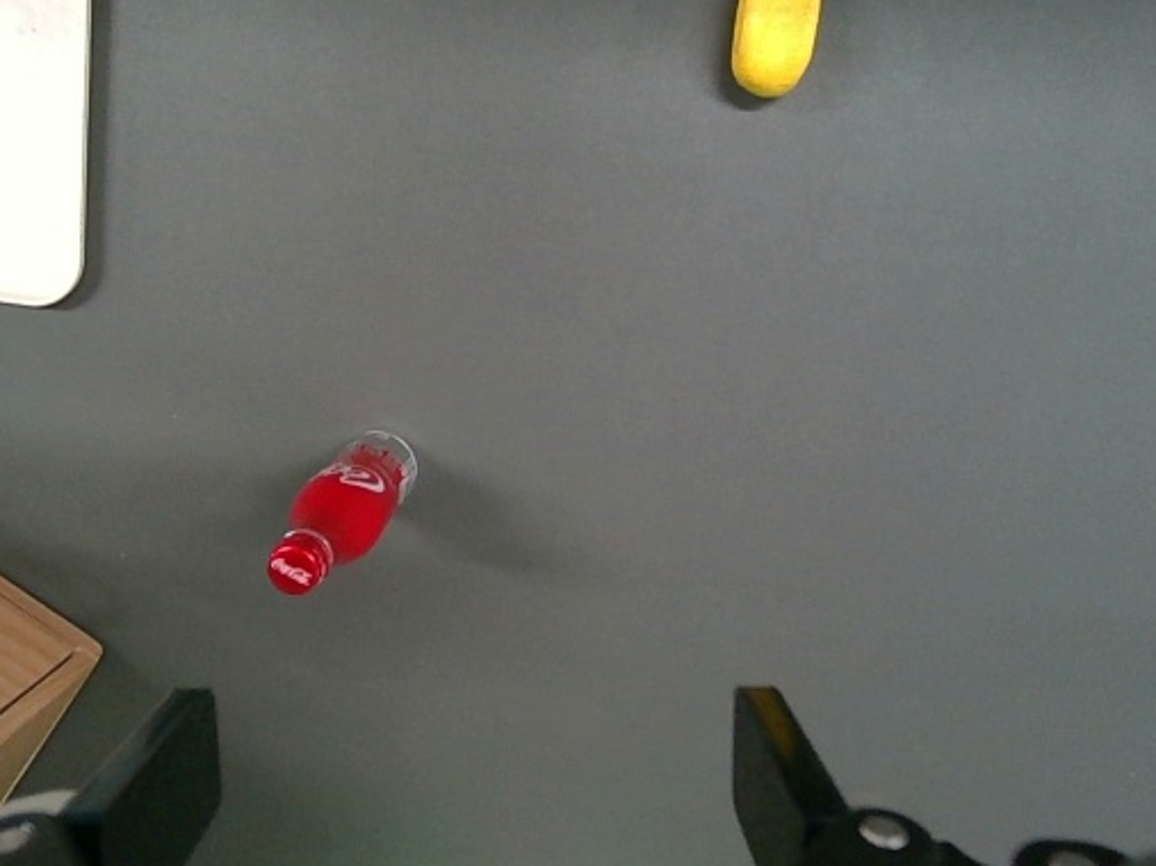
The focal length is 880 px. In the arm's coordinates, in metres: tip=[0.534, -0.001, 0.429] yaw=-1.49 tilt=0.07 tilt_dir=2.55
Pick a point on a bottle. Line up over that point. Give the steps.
Bottle: at (340, 516)
Where the gripper would land: (538, 364)
Gap right in the image ≈ -0.103 m
Gap up in the image ≈ -0.064 m
Image right, in the arm's axes = (cos(yaw), sin(yaw)) = (cos(-1.49), sin(-1.49)) = (0.081, -0.997)
Image up, in the arm's axes = (-sin(yaw), cos(yaw)) = (0.997, 0.081)
Move = gap right × image right + gap up × image up = -0.103 × (0.081, -0.997) + (-0.064) × (0.997, 0.081) = (-0.072, 0.098) m
Goal = tip + move = (0.534, -0.001) + (-0.072, 0.098) = (0.462, 0.097) m
Distance to move = √((-0.072)² + 0.098²) = 0.122 m
Lined up before the move (within 0.02 m)? 0.122 ≥ 0.02, so no
